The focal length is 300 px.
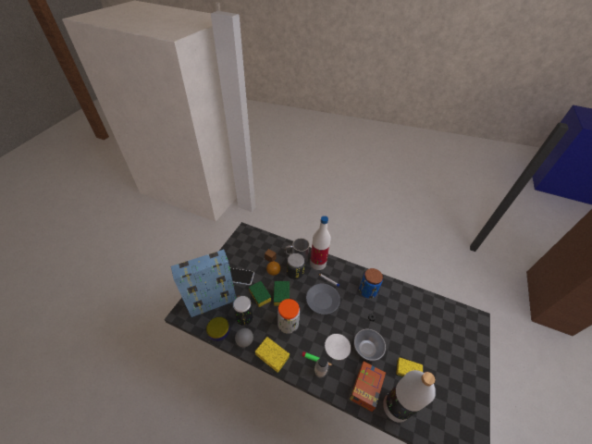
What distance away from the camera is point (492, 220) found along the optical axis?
2.205 metres

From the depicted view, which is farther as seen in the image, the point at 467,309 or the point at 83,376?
the point at 83,376

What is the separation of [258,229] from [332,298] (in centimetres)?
51.6

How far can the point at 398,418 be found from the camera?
3.159ft

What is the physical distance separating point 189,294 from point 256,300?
27.0cm

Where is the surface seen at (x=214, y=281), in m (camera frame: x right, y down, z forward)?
(-0.301, 0.219, 1.116)

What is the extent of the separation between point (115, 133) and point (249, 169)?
41.82 inches

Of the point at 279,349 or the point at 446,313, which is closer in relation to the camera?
the point at 279,349

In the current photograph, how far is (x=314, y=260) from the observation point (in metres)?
1.350

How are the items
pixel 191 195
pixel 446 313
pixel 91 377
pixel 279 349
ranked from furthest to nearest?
pixel 191 195 → pixel 91 377 → pixel 446 313 → pixel 279 349

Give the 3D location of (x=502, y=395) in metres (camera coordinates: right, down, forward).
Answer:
(1.182, 0.991, 1.736)

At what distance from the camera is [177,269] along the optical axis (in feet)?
3.400

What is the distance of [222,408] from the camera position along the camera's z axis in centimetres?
164.5

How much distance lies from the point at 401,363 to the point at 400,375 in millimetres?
40

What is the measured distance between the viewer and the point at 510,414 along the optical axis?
65.78 inches

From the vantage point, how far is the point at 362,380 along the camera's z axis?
102.1 cm

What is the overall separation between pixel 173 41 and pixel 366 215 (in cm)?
190.5

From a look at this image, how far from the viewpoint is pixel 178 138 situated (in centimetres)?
206.7

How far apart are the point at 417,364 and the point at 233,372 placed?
43.77 inches

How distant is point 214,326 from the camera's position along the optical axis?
45.42 inches

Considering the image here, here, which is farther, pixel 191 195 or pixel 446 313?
pixel 191 195

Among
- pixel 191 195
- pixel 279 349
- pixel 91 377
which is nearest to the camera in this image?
pixel 279 349

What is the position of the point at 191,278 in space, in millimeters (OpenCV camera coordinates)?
(-362, 196, 1049)
